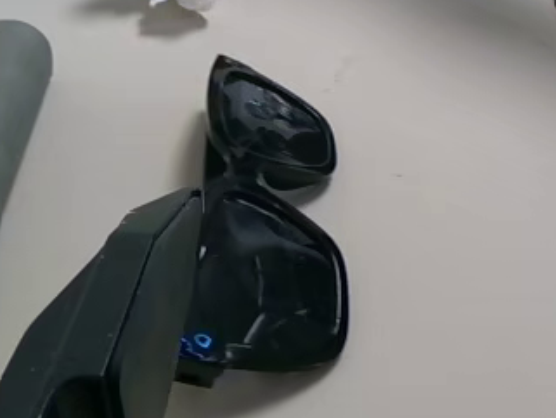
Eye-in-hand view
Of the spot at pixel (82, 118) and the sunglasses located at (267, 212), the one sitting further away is the spot at pixel (82, 118).
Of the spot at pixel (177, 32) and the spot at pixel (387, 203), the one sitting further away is the spot at pixel (177, 32).
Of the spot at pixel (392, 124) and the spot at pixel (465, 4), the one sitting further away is the spot at pixel (465, 4).
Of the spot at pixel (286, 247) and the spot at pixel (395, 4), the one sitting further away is the spot at pixel (395, 4).
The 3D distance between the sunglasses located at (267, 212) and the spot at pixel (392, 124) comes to one hundred millimetres.
